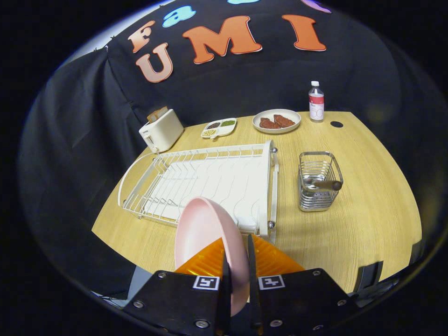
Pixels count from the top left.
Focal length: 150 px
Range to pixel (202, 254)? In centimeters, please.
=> 10.0 centimeters.
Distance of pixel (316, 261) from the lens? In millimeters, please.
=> 181 millimeters.
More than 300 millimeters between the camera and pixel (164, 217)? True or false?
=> True.
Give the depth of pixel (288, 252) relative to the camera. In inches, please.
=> 8.5 inches.
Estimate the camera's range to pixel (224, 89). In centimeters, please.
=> 65.8 centimeters.
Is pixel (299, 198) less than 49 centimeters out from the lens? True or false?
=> True.
